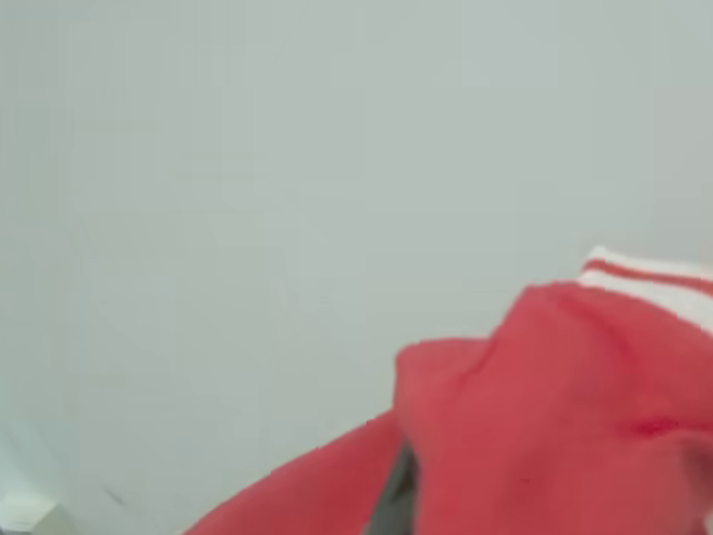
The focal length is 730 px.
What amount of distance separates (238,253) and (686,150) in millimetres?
318

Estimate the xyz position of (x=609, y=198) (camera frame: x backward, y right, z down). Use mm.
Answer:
(-428, 150, -42)

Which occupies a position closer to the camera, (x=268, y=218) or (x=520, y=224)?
(x=520, y=224)

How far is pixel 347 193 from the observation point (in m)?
0.503

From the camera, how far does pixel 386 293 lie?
0.518 metres

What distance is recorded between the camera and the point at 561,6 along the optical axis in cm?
40.6

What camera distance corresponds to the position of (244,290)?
1.866 feet

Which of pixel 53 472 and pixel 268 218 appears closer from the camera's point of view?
pixel 268 218

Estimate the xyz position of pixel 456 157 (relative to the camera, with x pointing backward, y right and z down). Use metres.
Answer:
(-0.461, 0.063, -0.067)

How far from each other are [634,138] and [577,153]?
1.32 inches

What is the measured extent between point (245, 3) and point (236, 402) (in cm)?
30.4

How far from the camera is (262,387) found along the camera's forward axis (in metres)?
0.597

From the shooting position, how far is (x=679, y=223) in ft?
1.358

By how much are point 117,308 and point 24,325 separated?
0.112 m

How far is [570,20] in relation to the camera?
40.5cm

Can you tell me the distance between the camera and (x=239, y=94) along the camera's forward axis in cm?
50.9

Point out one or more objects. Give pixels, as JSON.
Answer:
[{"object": "garment", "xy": [553, 472]}]
